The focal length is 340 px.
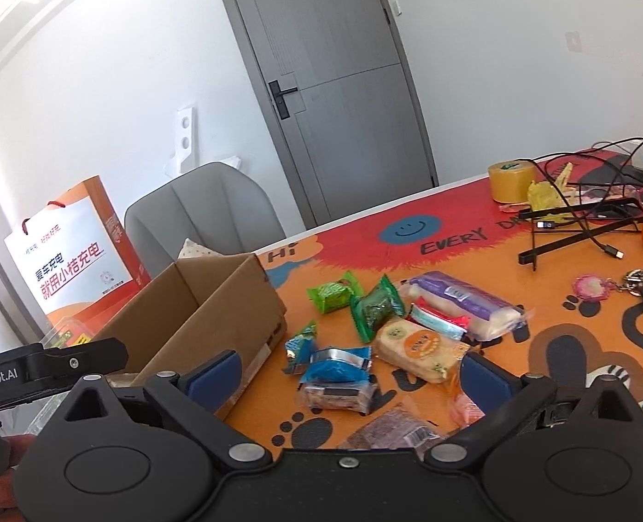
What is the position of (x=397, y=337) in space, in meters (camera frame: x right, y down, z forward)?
(0.065, 0.066, 0.285)

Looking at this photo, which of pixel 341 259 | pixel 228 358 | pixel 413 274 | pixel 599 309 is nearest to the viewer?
pixel 228 358

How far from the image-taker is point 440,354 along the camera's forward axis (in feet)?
0.82

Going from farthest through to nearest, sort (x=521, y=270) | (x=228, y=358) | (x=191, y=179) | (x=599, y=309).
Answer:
(x=191, y=179), (x=521, y=270), (x=599, y=309), (x=228, y=358)

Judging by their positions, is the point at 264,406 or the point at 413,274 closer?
the point at 264,406

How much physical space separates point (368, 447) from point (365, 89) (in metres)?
1.96

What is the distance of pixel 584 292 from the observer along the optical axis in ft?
0.86

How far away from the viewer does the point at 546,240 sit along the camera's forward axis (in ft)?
1.18

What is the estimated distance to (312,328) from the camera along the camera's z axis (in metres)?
0.33

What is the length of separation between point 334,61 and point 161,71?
3.305 ft

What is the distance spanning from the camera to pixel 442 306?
0.985 feet

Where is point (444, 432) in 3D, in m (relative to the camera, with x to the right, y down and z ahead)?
(0.086, 0.123, 0.212)

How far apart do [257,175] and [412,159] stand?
944 mm

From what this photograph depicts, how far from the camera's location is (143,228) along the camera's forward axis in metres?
0.93

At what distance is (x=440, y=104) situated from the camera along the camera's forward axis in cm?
155.1

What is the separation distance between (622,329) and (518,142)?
3.330 ft

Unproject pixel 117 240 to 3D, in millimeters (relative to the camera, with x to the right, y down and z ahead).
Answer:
(-355, -37, 520)

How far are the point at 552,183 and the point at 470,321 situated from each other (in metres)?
0.26

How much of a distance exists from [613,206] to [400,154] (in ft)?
5.70

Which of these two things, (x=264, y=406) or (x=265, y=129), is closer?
(x=264, y=406)

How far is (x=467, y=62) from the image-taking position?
3.603ft

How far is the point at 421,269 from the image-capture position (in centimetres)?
40.9

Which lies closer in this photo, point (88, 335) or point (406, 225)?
point (88, 335)
